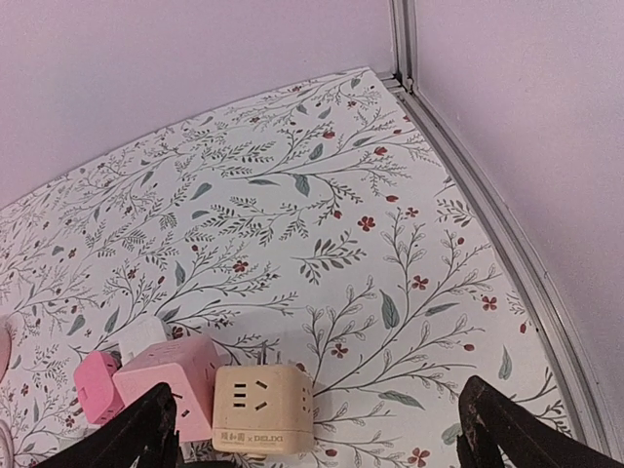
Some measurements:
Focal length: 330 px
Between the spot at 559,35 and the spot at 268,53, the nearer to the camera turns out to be the spot at 559,35.
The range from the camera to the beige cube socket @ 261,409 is eighteen centimetres.
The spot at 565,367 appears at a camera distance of nineteen centimetres.
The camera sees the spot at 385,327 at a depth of twenty-five centimetres.
